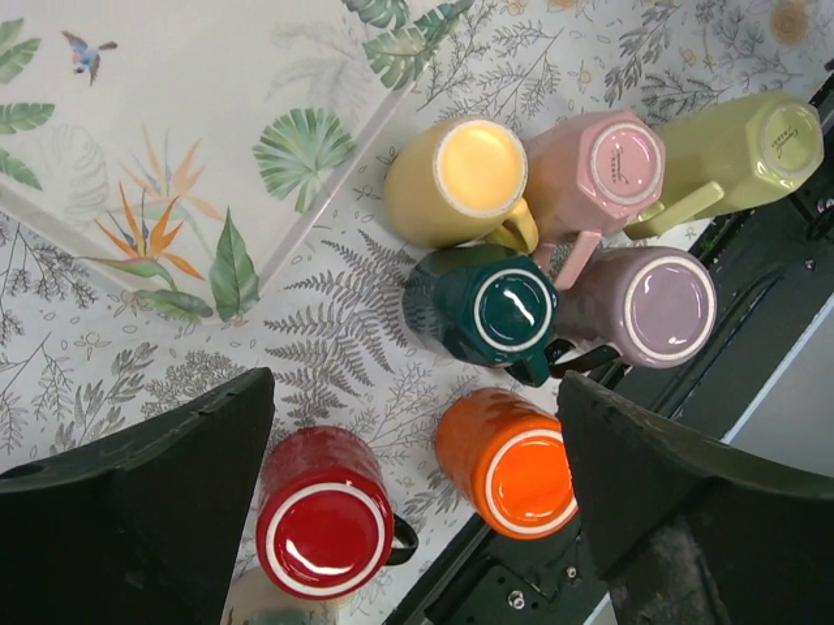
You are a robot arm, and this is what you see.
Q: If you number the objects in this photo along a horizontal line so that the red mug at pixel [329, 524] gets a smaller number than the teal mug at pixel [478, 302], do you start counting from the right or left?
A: left
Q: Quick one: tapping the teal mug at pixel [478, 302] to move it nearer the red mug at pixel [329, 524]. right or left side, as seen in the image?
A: right
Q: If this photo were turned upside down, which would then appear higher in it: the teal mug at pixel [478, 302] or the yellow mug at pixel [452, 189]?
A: the teal mug
